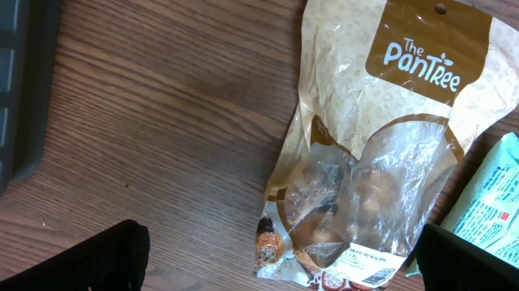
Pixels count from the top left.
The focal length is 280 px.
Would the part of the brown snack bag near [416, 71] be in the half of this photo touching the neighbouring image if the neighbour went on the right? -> Yes.
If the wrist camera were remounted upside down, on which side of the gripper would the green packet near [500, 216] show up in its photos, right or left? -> Left.
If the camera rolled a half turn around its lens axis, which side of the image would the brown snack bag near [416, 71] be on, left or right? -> Left.
